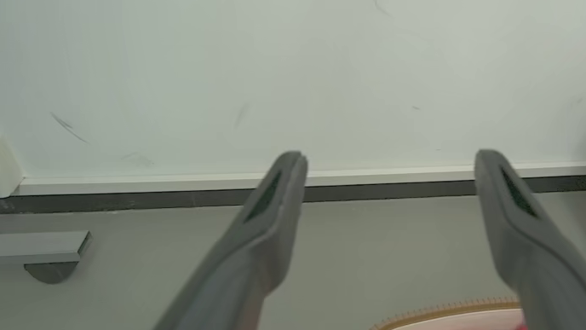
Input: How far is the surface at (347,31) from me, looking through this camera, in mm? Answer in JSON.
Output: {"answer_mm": 583}
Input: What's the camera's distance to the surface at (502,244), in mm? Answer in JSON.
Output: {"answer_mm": 80}
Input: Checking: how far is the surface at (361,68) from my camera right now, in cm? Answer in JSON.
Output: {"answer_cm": 61.9}
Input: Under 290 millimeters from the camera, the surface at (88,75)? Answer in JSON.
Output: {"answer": false}
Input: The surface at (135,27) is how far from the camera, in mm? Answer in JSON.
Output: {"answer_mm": 607}
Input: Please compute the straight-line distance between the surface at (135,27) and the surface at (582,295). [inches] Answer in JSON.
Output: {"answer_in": 25.2}
